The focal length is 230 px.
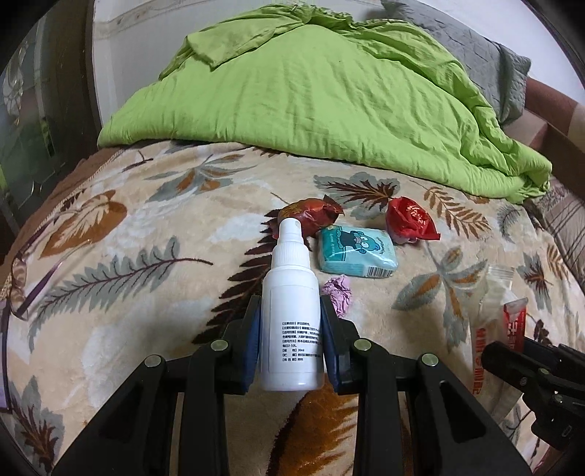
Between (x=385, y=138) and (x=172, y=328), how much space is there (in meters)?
0.461

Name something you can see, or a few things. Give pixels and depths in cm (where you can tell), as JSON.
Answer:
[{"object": "bottle", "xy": [291, 322], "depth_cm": 9.3}, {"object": "blanket", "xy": [128, 278], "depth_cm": 17.3}, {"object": "green duvet", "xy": [329, 99], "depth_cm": 37.7}, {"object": "grey pillow", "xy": [475, 48]}, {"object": "small purple wad", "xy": [338, 295], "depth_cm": 17.8}]

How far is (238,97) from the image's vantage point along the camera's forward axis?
1.181 feet

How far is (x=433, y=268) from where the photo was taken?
0.711 ft

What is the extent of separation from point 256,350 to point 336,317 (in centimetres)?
3.9

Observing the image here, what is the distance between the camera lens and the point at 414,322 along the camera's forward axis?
0.170m

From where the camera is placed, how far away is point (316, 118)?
1.195 ft

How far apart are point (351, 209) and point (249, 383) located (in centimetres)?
25.3

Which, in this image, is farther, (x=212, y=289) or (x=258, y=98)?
(x=258, y=98)

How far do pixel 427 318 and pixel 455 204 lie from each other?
0.900 feet

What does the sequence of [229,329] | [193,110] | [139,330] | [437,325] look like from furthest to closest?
[193,110]
[437,325]
[139,330]
[229,329]

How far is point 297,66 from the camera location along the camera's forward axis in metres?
0.361

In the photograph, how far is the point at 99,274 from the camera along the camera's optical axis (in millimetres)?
172

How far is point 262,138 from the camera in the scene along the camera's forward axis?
37.4cm

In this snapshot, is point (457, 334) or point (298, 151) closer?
point (457, 334)

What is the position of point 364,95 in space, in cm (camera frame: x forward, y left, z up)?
(39.3, -15.9, 32.3)

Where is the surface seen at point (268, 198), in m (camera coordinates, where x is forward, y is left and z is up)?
(0.274, 0.028, 0.056)

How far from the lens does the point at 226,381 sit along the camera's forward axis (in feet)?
0.216
